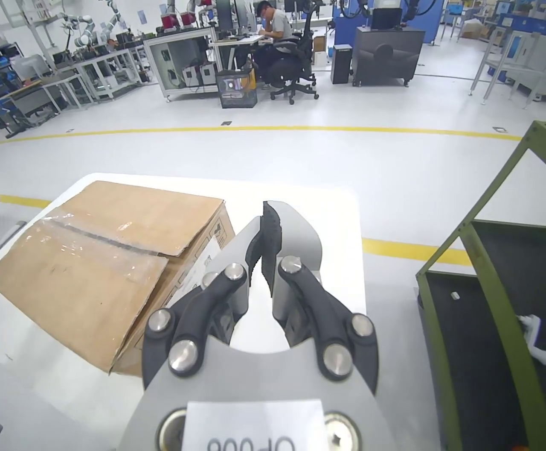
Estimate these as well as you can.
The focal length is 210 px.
distance from camera to the box located at (98, 256)? 0.27 meters
How far does the camera sit from point (103, 264)? 0.26 meters
How far into the scene is point (419, 246), counting from the camera? 1.08 meters
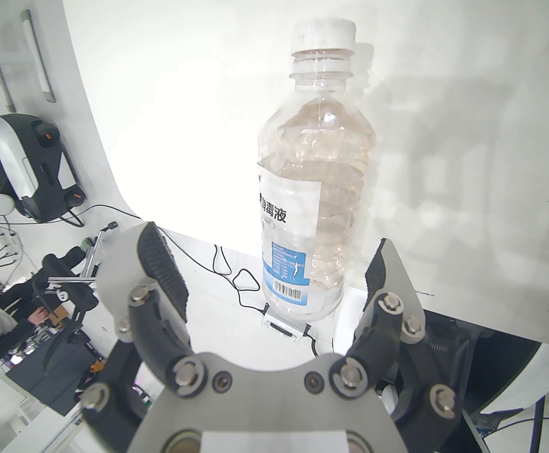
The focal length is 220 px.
distance from camera to point (270, 314)? 1.20 meters
How far does the camera sit from point (287, 54)? 0.14 meters
How far into the scene is point (204, 340), counting from the camera? 1.82 meters
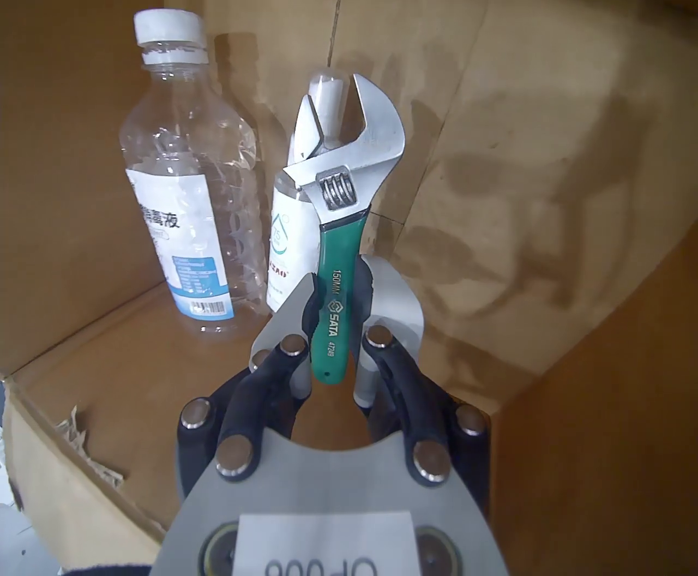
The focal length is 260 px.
distance from camera to point (68, 449)? 0.13 meters
How far does the camera sit from the adjustable wrench located at (343, 213)? 0.10 meters
How far into the scene is the spray bottle located at (284, 240), counting from the camera? 0.14 meters
